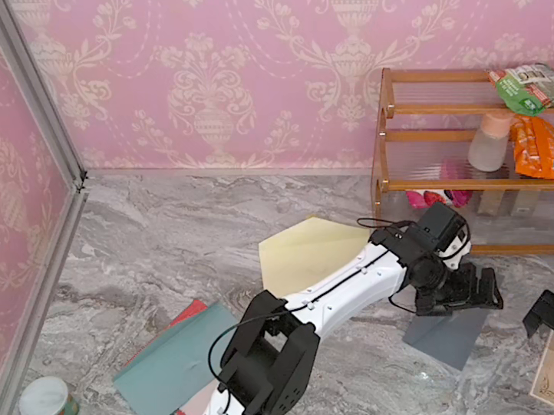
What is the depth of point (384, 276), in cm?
72.1
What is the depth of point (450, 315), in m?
0.98
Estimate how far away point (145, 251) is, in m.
1.10
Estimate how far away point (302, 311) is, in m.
0.65
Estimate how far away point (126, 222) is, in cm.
114.7
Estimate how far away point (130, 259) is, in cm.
109.0
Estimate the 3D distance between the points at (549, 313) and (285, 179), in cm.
61.2
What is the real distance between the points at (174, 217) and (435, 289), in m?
0.56
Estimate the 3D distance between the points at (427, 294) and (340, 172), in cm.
46.9
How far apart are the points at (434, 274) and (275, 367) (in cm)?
32.3
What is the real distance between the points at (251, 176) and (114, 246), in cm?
31.6
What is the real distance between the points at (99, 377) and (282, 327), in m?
0.44
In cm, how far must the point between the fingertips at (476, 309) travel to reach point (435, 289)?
13.8
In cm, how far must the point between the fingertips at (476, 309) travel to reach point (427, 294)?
13.9
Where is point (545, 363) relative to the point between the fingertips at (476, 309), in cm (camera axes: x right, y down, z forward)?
11.3, 8.9, -0.8
